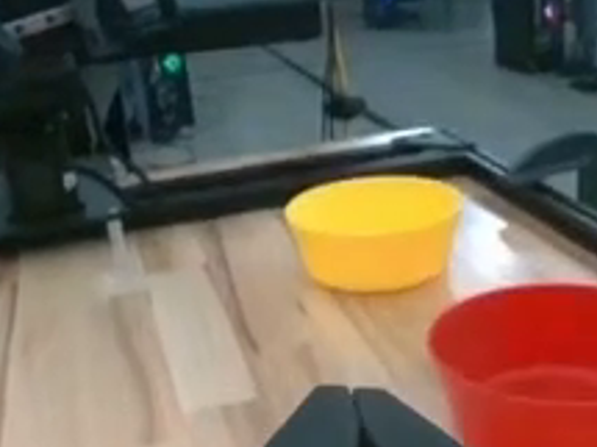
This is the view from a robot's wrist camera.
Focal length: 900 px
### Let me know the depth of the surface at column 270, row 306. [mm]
About 586mm

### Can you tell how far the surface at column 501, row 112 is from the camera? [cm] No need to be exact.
About 431cm

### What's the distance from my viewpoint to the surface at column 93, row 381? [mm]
About 508mm

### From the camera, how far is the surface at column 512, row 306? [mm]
About 454mm

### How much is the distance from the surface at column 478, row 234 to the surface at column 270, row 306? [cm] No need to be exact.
About 18cm

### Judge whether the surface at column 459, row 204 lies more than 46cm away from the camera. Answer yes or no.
Yes

